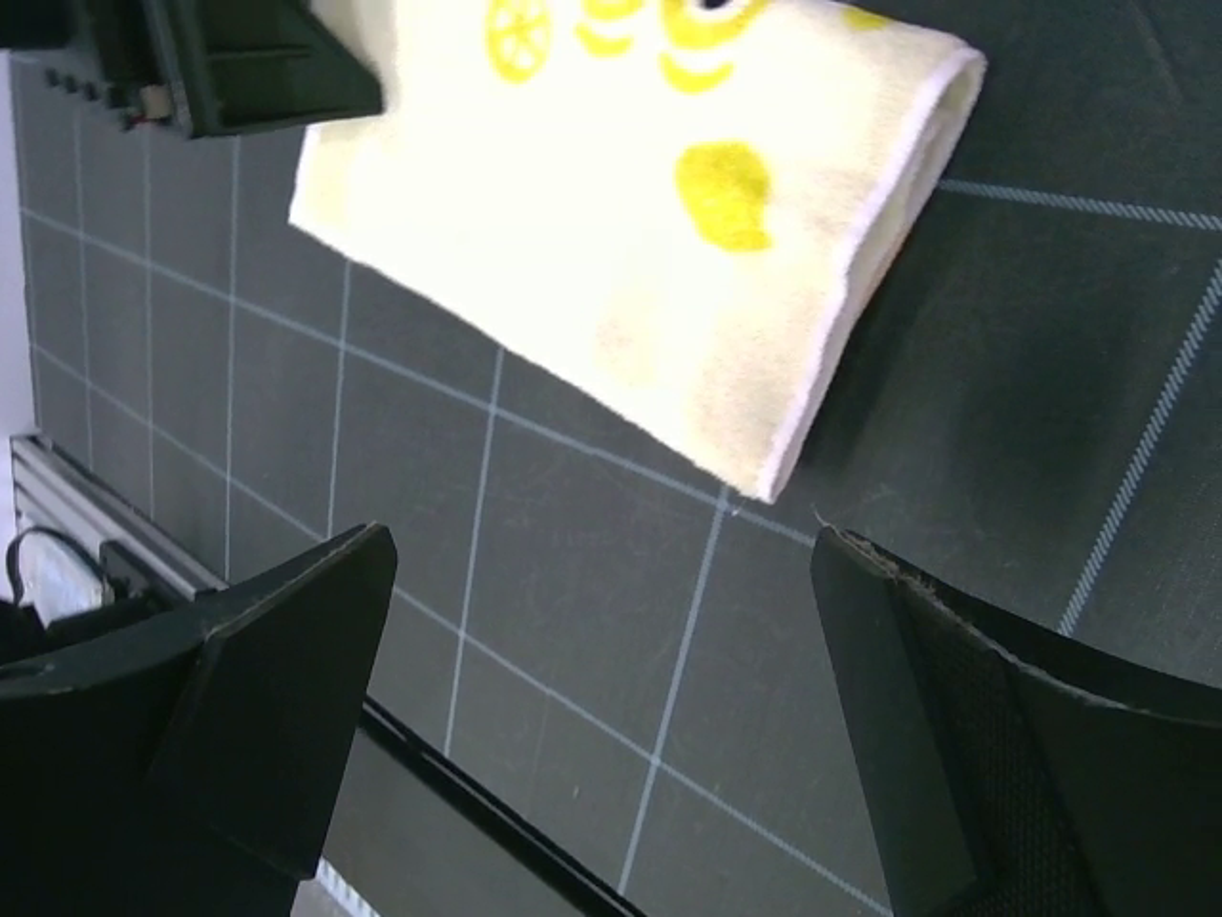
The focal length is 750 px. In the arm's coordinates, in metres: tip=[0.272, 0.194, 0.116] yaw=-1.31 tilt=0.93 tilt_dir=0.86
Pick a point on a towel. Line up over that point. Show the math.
Towel: at (663, 195)
Where the gripper would land: (777, 488)
Error right in the picture ≈ -0.040 m
Error up in the picture ≈ 0.084 m
Picture right, in the arm's axes = (cos(yaw), sin(yaw)) = (cos(-1.31), sin(-1.31)) = (0.258, -0.966)
Picture up, in the arm's axes = (-sin(yaw), cos(yaw)) = (0.966, 0.258)
Move = error right · picture right + error up · picture up = -0.040 · (0.258, -0.966) + 0.084 · (0.966, 0.258) = (0.071, 0.060) m
Goal = tip + move = (0.272, 0.194) + (0.071, 0.060) = (0.343, 0.254) m
Length of the move = √(0.071² + 0.060²) = 0.093 m
Lined up to begin with (within 0.02 m)? 0.093 ≥ 0.02, so no
